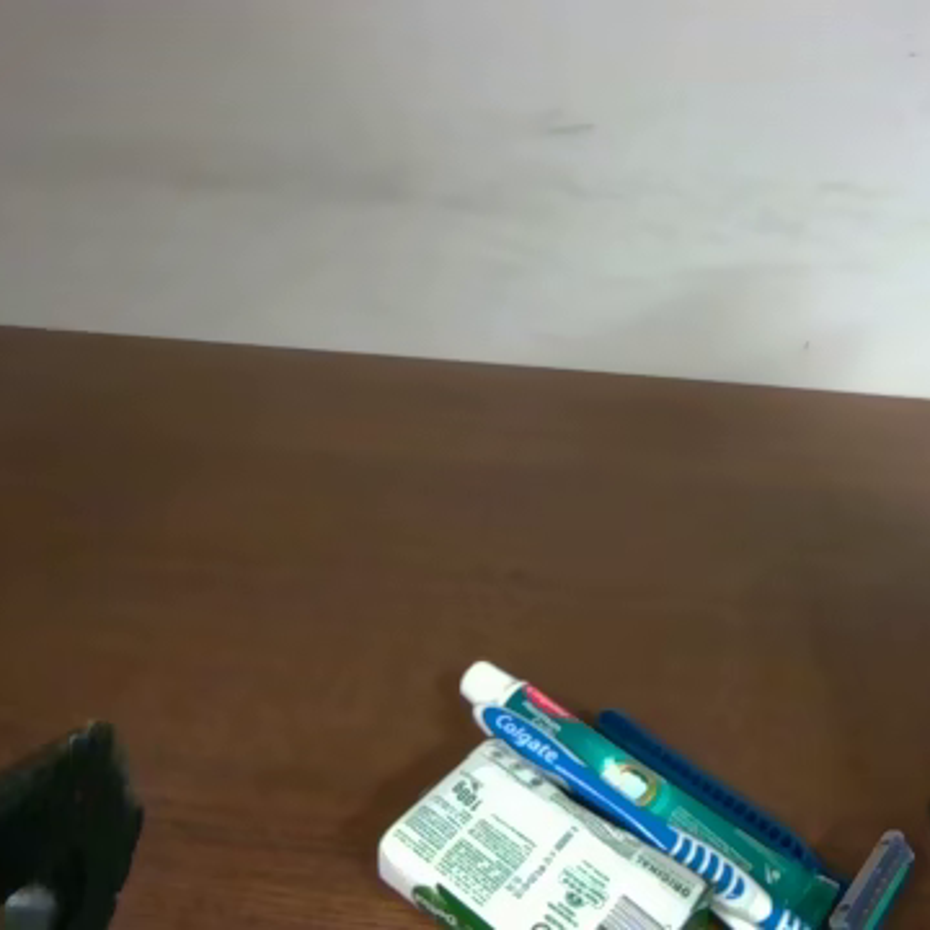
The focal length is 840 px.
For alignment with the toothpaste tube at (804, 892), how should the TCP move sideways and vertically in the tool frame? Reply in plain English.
8.1 cm right and 16.0 cm down in the gripper frame.
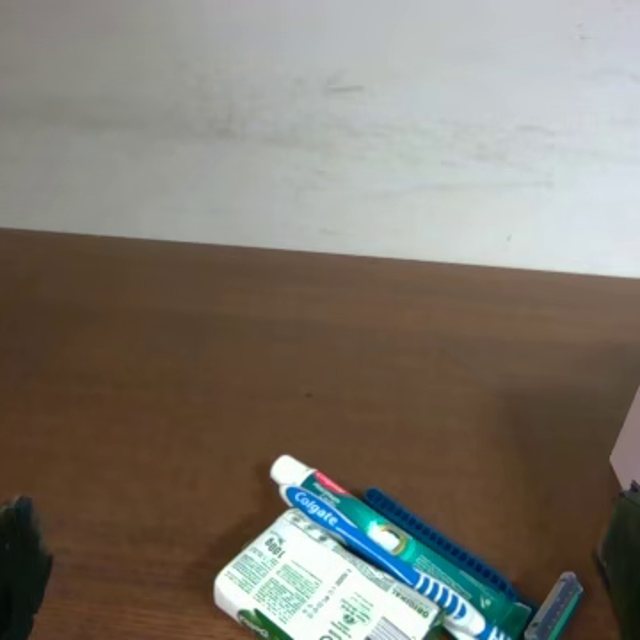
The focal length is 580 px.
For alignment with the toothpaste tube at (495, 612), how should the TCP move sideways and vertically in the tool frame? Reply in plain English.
7.5 cm right and 15.8 cm down in the gripper frame.
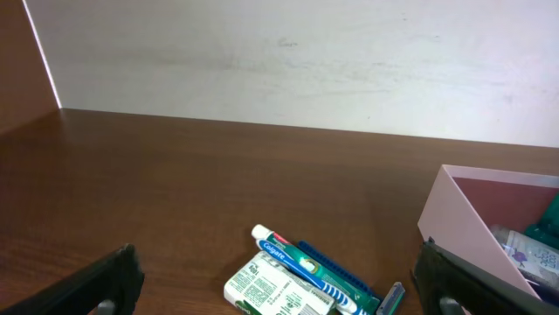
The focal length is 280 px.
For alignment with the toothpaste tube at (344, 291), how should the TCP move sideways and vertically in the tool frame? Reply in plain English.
6.0 cm right and 15.6 cm down in the gripper frame.
